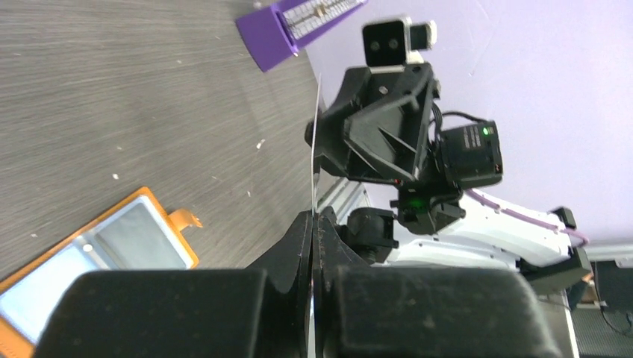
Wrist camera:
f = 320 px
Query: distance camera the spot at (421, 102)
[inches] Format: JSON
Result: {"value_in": 9.8}
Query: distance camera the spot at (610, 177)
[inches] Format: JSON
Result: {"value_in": 24.8}
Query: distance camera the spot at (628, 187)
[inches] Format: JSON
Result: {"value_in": 24.7}
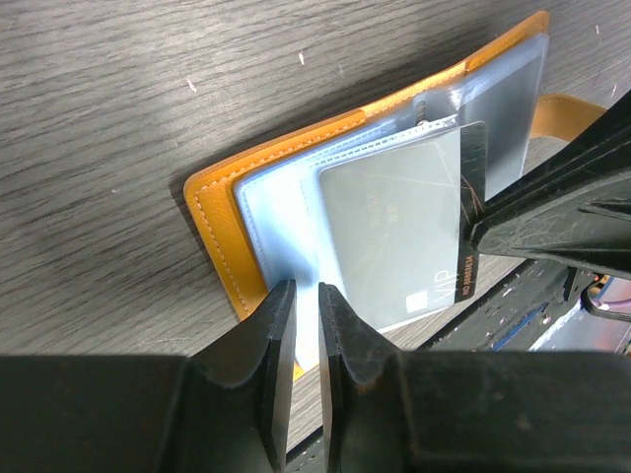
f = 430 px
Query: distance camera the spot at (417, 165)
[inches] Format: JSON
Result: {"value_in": 5.4}
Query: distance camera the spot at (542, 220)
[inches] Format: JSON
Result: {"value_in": 5.7}
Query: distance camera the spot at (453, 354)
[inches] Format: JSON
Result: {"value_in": 1.3}
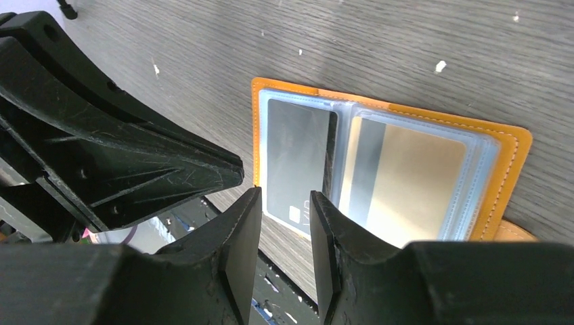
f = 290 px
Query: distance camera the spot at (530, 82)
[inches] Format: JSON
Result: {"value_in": 4.3}
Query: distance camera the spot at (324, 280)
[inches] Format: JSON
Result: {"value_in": 3.4}
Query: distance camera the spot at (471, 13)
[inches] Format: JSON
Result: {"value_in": 4.6}
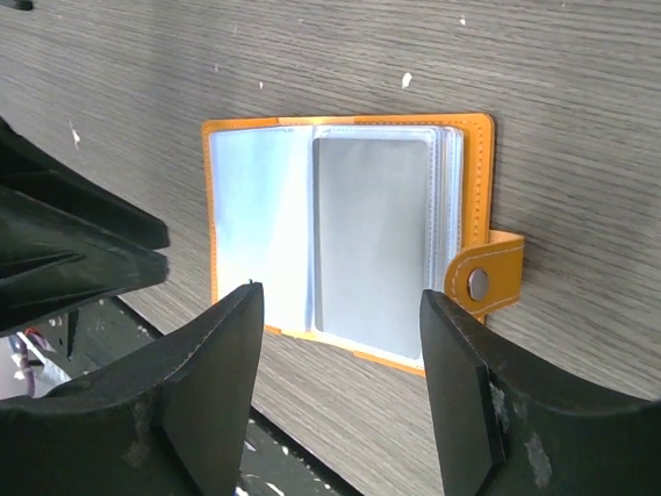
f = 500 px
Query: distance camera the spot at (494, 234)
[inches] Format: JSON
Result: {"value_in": 7.0}
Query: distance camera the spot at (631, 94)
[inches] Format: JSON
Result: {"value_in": 5.7}
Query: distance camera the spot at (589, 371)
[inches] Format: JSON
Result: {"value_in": 6.5}
